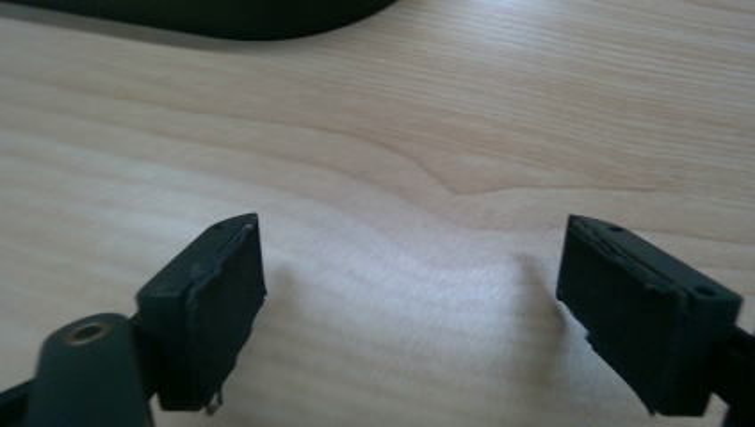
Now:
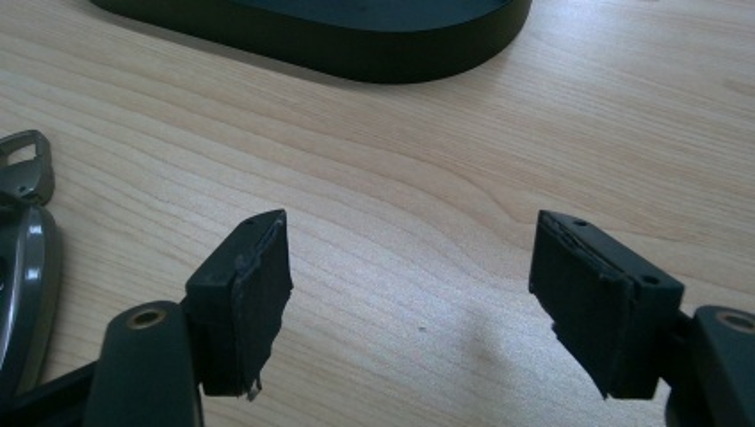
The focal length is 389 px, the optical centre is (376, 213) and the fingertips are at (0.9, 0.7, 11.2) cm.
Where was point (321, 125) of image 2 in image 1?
[196, 102]
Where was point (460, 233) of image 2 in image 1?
[386, 219]
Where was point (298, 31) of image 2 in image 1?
out of view
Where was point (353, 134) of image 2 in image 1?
[239, 108]
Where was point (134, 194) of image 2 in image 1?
out of view
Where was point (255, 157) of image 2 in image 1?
[112, 154]
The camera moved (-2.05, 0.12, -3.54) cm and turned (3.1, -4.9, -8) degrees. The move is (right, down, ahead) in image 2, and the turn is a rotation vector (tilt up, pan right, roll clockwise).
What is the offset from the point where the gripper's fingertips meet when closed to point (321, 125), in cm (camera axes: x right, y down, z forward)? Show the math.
Same point in image 1: (196, 102)
Lens distortion: small
Corrected for the turn = (196, 102) rotated by (-3.1, 4.9, 8) degrees = (252, 107)
Disparity in x = 252 - 321 = -69 px
Pixels from centre = 252 - 376 = -124 px
Depth = (focal length · move right - pixels from centre · move ahead) / disparity = (389 · (-2.05) - (-124) · (-3.54)) / (-69) = (-797.45 - 438.96) / (-69) = -1236.41 / (-69) = 17.9 cm
Right of the camera = (x - centre x) · depth / focal length = (321 - 376) · 17.9 / 389 = -2.5 cm
Down from the camera = (y - centre y) · depth / focal length = (125 - 213) · 17.9 / 389 = -4.0 cm
From the fingertips = (right, down, depth) - fingertips = (-2.5, -4.0, 17.9) - (0.9, 0.7, 11.2) = (-3.4, -4.7, 6.7) cm
If I closed now, would that point be between the fingertips? no
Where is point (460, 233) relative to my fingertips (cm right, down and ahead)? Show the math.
Same point in image 1: (386, 219)
Lens distortion: small
Corrected for the turn = (386, 219) rotated by (-3.1, 4.9, 8) degrees = (417, 244)
Disparity in x = 417 - 460 = -43 px
Pixels from centre = 417 - 376 = 41 px
Depth = (focal length · move right - pixels from centre · move ahead) / disparity = (389 · (-2.05) - 41 · (-3.54)) / (-43) = (-797.45 - (-145.14)) / (-43) = -652.31 / (-43) = 15.2 cm
Right of the camera = (x - centre x) · depth / focal length = (460 - 376) · 15.2 / 389 = 3.3 cm
Down from the camera = (y - centre y) · depth / focal length = (233 - 213) · 15.2 / 389 = 0.8 cm
From the fingertips = (right, down, depth) - fingertips = (3.3, 0.8, 15.2) - (0.9, 0.7, 11.2) = (2.4, 0.1, 4.0) cm
If I closed now, would that point be between the fingertips? no
